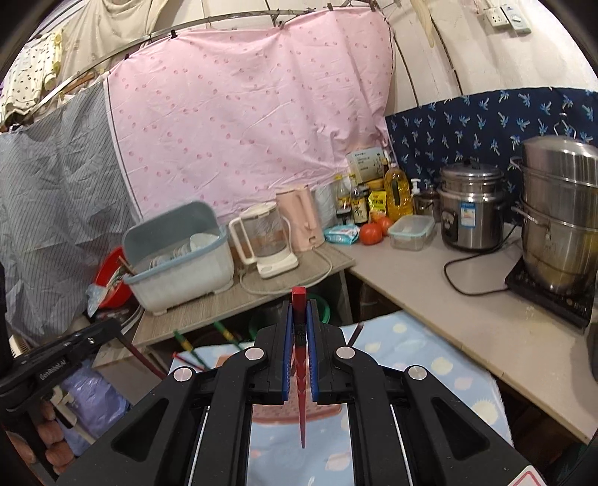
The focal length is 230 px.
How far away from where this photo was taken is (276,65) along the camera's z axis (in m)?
0.809

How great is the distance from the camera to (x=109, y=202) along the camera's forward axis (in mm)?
721

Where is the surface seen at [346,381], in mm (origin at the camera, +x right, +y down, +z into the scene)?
(16, 45, 71)

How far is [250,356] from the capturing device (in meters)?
0.077

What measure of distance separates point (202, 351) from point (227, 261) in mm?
307

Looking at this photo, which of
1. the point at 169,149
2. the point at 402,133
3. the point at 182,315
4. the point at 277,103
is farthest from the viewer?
the point at 402,133

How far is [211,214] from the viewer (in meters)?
0.785

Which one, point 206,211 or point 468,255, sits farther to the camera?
point 206,211

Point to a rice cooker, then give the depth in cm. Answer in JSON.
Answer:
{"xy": [468, 209], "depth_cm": 54.3}

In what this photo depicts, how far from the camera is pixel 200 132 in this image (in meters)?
0.785

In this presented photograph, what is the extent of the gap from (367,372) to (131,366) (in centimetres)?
97.0

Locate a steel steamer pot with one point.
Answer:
[561,214]

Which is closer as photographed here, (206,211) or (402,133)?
(206,211)

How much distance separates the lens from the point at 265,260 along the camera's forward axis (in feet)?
2.641

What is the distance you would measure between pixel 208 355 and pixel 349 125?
1.136 metres

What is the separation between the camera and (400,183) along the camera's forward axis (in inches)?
32.97

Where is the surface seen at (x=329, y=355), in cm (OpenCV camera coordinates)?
(1.1, 3.9, 8.1)

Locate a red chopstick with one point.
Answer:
(300, 381)

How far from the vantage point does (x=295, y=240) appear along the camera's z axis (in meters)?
0.887

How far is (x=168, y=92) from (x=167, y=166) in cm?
33.0
